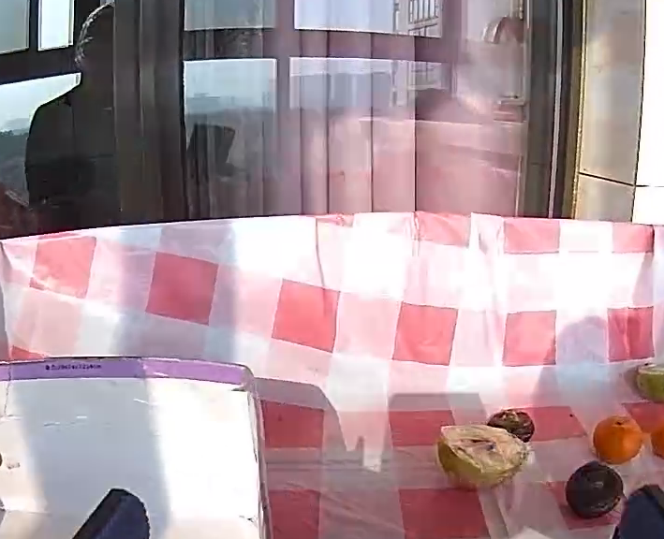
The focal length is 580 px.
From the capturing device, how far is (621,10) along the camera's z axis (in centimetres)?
61.9

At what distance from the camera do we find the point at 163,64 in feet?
1.75

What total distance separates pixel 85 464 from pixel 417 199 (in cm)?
57.1

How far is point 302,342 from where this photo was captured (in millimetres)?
513

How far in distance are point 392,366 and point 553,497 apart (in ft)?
0.65

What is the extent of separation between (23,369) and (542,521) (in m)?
0.37

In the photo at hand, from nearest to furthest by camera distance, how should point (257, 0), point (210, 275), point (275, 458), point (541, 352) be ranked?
1. point (275, 458)
2. point (210, 275)
3. point (541, 352)
4. point (257, 0)

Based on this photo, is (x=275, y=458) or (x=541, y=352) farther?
(x=541, y=352)

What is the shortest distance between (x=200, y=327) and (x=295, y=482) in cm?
16.7

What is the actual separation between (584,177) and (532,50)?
195 mm

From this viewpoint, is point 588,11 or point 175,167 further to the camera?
point 588,11

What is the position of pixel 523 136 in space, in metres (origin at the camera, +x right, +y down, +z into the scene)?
(0.272, -0.198, 0.789)

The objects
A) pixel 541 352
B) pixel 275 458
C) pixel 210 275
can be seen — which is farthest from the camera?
pixel 541 352

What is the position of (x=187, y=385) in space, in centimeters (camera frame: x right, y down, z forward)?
(-8.9, 6.9, 34.3)

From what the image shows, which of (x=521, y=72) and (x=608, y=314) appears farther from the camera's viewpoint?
(x=521, y=72)

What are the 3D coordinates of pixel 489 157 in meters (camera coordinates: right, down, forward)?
(0.221, -0.163, 0.795)

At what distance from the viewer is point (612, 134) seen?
0.67 m

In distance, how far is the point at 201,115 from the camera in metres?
0.59

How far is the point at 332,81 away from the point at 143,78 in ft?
0.79

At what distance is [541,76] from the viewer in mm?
740

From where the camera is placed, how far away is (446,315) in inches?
20.70

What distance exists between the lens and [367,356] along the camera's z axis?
523mm

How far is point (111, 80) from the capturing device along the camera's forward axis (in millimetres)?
544
